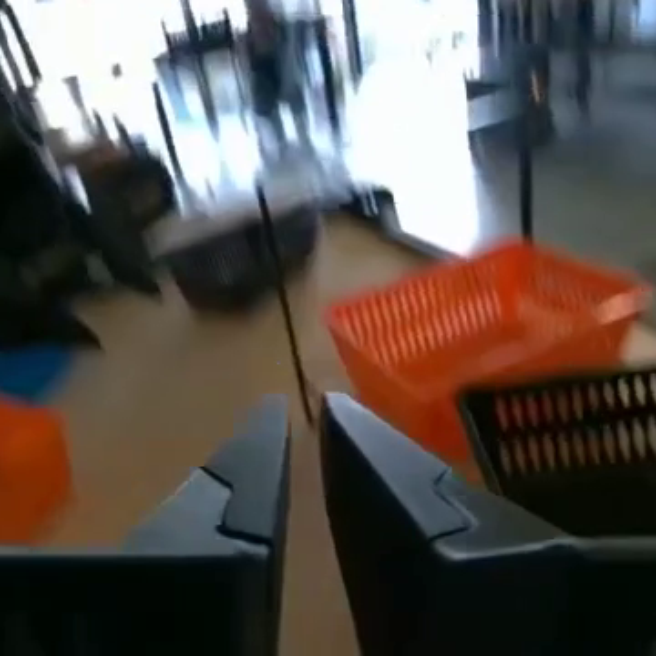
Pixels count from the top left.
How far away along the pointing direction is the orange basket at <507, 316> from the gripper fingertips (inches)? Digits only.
9.7

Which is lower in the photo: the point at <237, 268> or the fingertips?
the fingertips

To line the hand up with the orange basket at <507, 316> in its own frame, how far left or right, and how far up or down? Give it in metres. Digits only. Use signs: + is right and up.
0.140, -0.062

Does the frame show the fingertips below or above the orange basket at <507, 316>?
below

